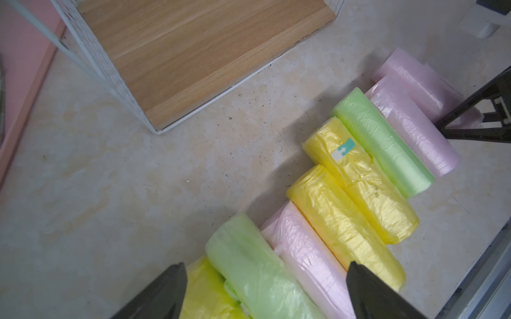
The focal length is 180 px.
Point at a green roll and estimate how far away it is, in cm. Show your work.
Position in the image: (355, 111)
Opposite edges: (343, 99), (423, 191)
Span in the image = √((423 - 343)² + (191 - 99)²) = 122 px
Physical span ≈ 12.5 cm
Distance = focal length × physical span / span in the image = 180 × 12.5 / 122 = 18.4 cm
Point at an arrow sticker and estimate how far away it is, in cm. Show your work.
Position in the image: (343, 150)
Opposite edges: (333, 158), (353, 141)
Span in the image = √((353 - 333)² + (158 - 141)²) = 26 px
Physical span ≈ 2.7 cm
Distance = focal length × physical span / span in the image = 180 × 2.7 / 26 = 18.7 cm
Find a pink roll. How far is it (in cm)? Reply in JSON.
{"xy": [288, 233], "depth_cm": 17.1}
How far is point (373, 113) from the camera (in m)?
0.196
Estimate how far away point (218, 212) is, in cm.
20.4
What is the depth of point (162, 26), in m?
0.228
